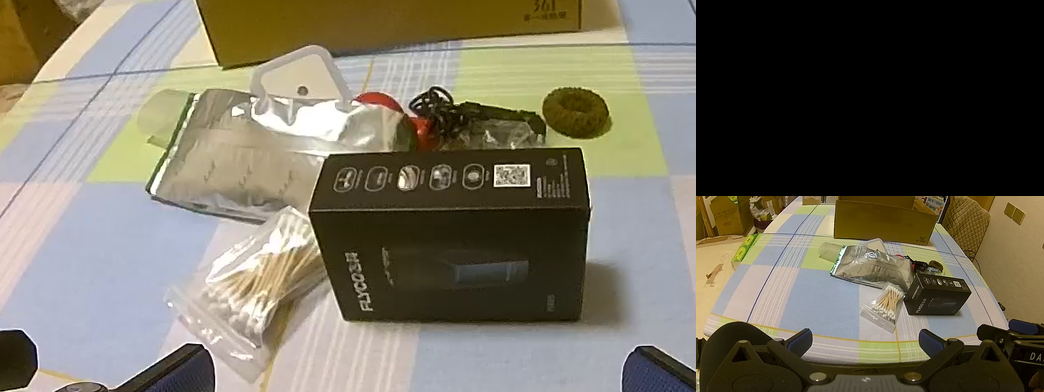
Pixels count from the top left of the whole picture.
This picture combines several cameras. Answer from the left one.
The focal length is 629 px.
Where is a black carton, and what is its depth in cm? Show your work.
Position in the image: (463, 241)
Opposite edges: (315, 238), (588, 234)
Span in pixels = sqrt((588 - 315)^2 + (238 - 234)^2) = 273 px
Real span: about 12.5 cm
Depth = focal length * real span / span in pixels = 629 * 12.5 / 273 = 28.8 cm
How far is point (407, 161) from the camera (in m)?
0.297
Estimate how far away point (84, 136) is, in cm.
51.1
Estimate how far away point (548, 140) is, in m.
0.423
